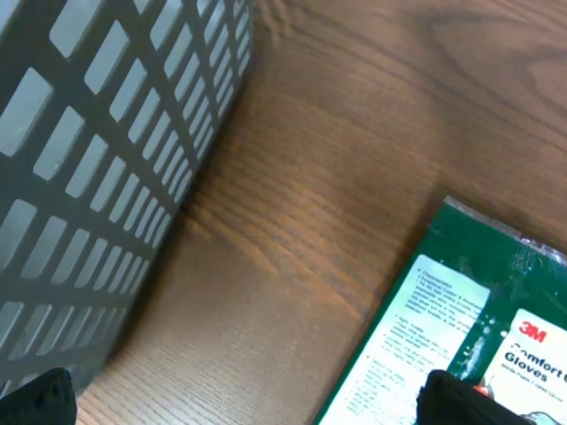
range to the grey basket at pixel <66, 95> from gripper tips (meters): 0.12
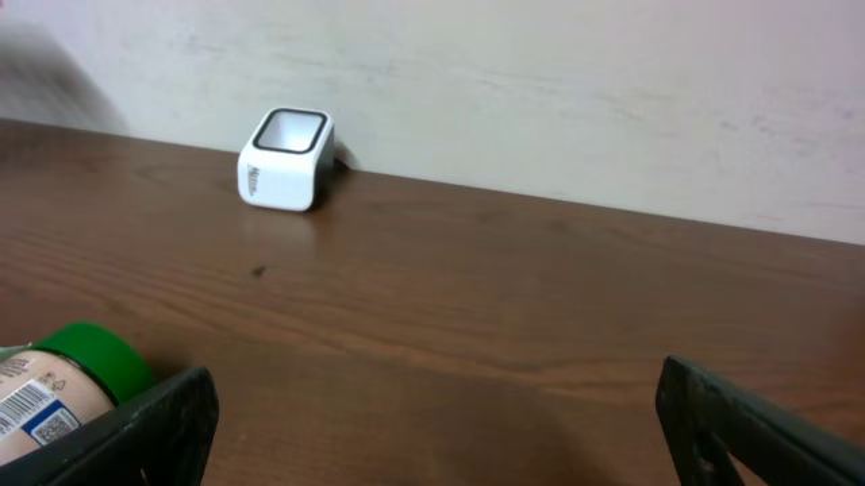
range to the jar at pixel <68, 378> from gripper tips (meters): 0.21
